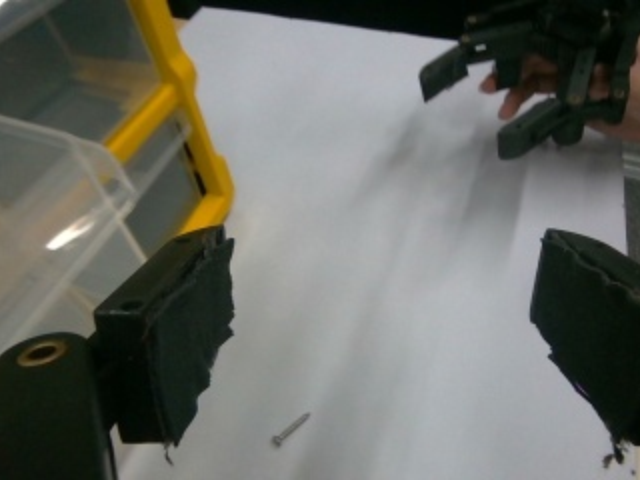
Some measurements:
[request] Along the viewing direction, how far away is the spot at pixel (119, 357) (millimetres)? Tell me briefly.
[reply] Around 68 millimeters.
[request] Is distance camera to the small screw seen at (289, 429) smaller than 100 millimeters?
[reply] no
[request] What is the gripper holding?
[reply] The gripper in the foreground is open and holding nothing.
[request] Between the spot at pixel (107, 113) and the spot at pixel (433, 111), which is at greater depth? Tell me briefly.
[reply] the spot at pixel (433, 111)
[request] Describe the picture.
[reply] A robot's open gripper is above a white surface with a small screw on it, beside a yellow-framed unit with clear plastic bins, while a hand with another dark gripper-like device is at the upper right.
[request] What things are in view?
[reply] In view are black gripper jaws, a small screw, a yellow-framed unit with clear plastic bins, a white surface, and a hand by a dark mechanical device.
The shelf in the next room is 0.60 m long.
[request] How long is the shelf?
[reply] The shelf is 0.60 m long.
